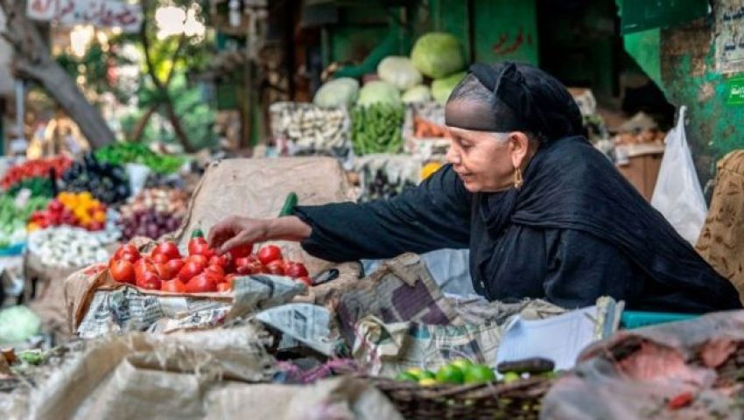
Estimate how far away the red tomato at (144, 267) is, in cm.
462.5
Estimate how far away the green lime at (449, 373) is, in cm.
304.7
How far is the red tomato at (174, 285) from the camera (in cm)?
447.7
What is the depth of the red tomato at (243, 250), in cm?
477.7
